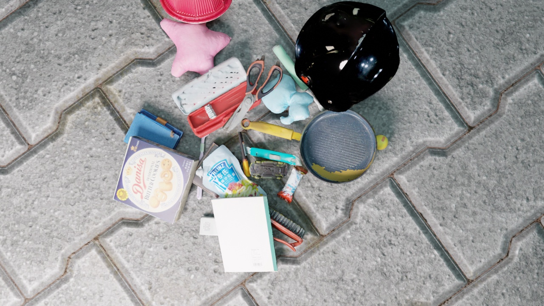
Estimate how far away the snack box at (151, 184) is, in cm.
101.8
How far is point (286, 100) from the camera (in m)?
0.995
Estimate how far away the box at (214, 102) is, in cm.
103.0
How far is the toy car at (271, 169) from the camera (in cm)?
104.1
